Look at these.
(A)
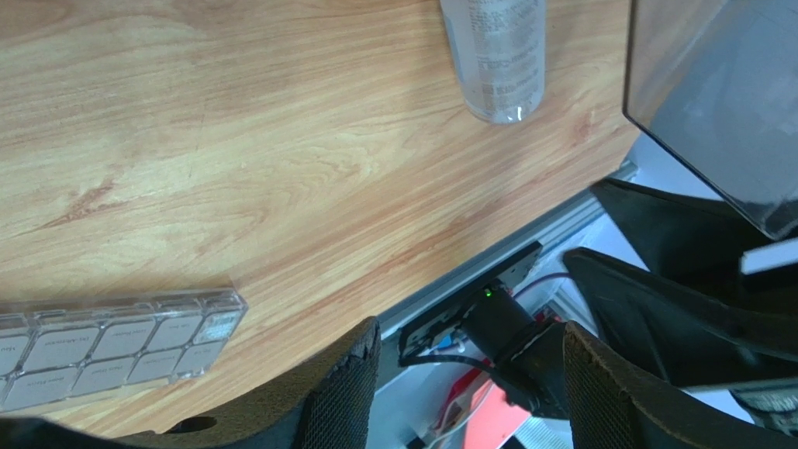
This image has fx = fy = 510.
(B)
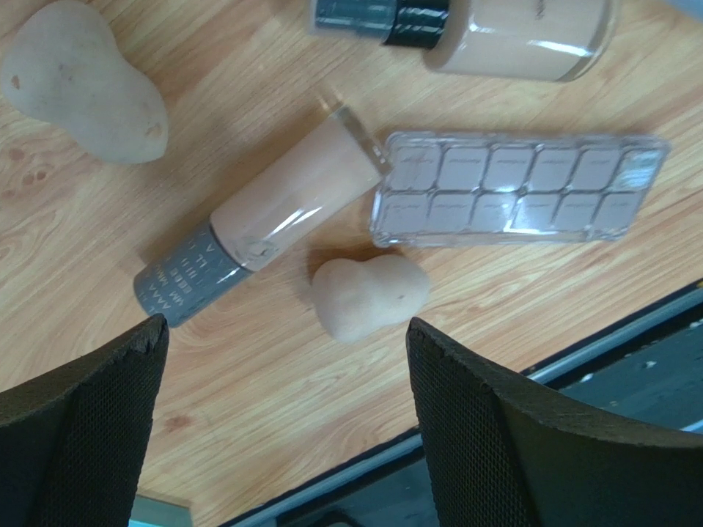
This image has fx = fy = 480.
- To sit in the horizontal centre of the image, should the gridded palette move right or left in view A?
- Right.
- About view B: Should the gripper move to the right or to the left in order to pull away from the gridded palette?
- Left.
